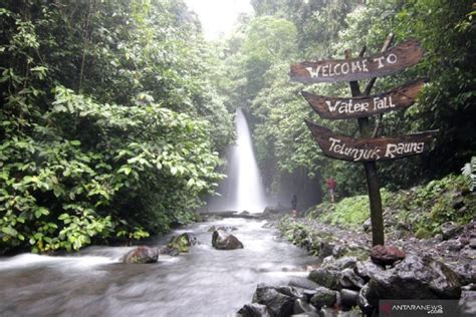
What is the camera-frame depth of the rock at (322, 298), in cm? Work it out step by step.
Opposite edges: (310, 298), (337, 298)
True span across the view ≈ 28.8 cm
Span in pixels = 337 - 310 = 27 px
Focal length ≈ 350 px
Depth = focal length × true span / span in pixels = 350 × 28.8 / 27 = 373.3 cm
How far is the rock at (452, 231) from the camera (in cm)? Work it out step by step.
Opposite edges: (440, 237), (461, 225)
True span across the view ≈ 37.8 cm
Span in pixels = √((461 - 440)² + (237 - 225)²) = 24 px
Depth = focal length × true span / span in pixels = 350 × 37.8 / 24 = 551.2 cm
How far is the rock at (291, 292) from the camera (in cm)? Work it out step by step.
Opposite edges: (275, 287), (304, 296)
True span across the view ≈ 34.5 cm
Span in pixels = √((304 - 275)² + (296 - 287)²) = 30 px
Depth = focal length × true span / span in pixels = 350 × 34.5 / 30 = 402.5 cm
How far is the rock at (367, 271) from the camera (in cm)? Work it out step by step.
Opposite edges: (357, 261), (378, 273)
True span across the view ≈ 26.3 cm
Span in pixels = √((378 - 357)² + (273 - 261)²) = 24 px
Depth = focal length × true span / span in pixels = 350 × 26.3 / 24 = 383.5 cm
